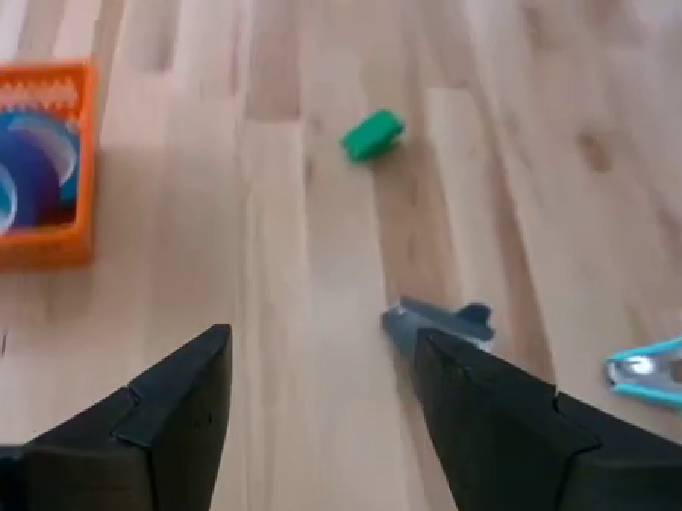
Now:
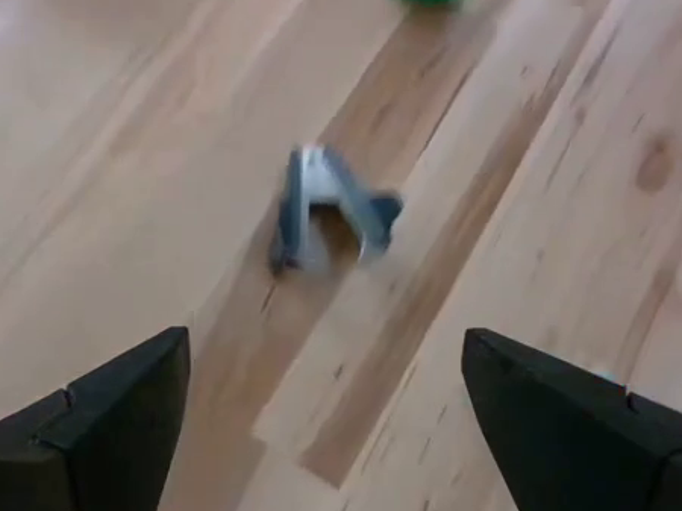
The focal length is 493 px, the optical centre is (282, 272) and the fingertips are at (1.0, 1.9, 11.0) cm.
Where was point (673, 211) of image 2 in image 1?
[632, 172]
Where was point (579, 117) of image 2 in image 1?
[525, 159]
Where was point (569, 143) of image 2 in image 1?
[533, 178]
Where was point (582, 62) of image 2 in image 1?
[499, 122]
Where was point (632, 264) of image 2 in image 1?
[639, 225]
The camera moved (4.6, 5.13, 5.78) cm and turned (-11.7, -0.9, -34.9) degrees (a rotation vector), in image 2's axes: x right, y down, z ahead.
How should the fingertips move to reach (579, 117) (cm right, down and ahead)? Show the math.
Same point in image 1: (525, 159)
Lens distortion: small
Without the rotation = (525, 159) rotated by (11.7, 0.9, 34.9) degrees = (596, 226)
Disparity in y = 226 − 117 = 109 px
Pixels from centre = 226 − 272 = -46 px
Depth = (focal length × move down − pixels from centre × move ahead) ÷ disparity = (493 × 5.13 − (-46) × 5.78) ÷ 109 = (2529.09 − (-265.88)) ÷ 109 = 2794.97 ÷ 109 = 25.6 cm
Right of the camera ≈ 15.6 cm
Down from the camera ≈ -8.2 cm
From the fingertips = (right, down, depth) − fingertips = (15.6, -8.2, 25.6) − (1.0, 1.9, 11.0) = (14.6, -10.1, 14.6) cm
Between the fingers? no
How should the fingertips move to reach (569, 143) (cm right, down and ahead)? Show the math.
Same point in image 1: (533, 178)
Lens distortion: small
Without the rotation = (533, 178) rotated by (11.7, 0.9, 34.9) degrees = (589, 247)
Disparity in y = 247 − 143 = 104 px
Pixels from centre = 247 − 272 = -25 px
Depth = (focal length × move down − pixels from centre × move ahead) ÷ disparity = (493 × 5.13 − (-25) × 5.78) ÷ 104 = (2529.09 − (-144.5)) ÷ 104 = 2673.59 ÷ 104 = 25.7 cm
Right of the camera ≈ 15.2 cm
Down from the camera ≈ -6.8 cm
From the fingertips = (right, down, depth) − fingertips = (15.2, -6.8, 25.7) − (1.0, 1.9, 11.0) = (14.2, -8.7, 14.7) cm
Between the fingers? no
